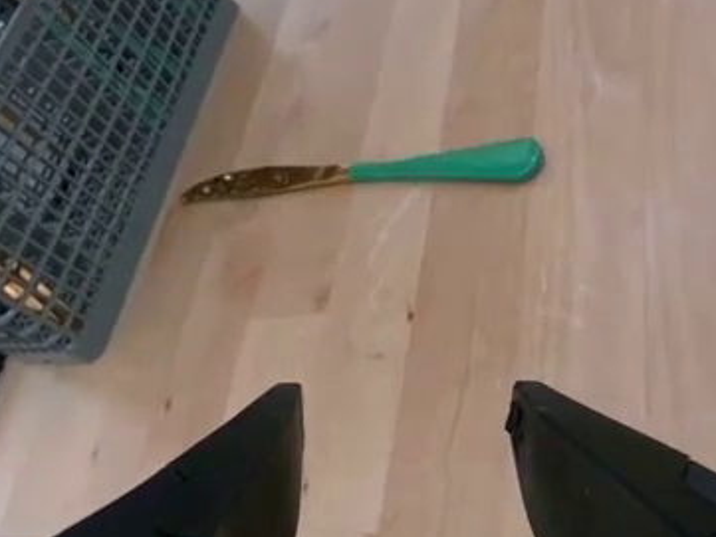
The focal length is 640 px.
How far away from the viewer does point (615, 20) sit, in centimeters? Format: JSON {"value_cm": 31.4}
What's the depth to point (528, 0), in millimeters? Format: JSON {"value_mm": 352}
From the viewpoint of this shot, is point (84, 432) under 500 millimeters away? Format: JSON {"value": true}
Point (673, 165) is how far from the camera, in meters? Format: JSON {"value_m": 0.259}
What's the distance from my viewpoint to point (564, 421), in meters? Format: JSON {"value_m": 0.087}
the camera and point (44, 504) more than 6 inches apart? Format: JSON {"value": true}
